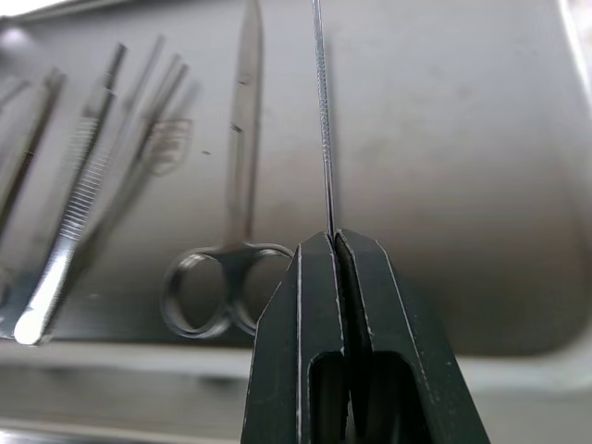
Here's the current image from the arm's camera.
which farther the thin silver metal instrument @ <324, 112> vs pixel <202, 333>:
the thin silver metal instrument @ <324, 112>
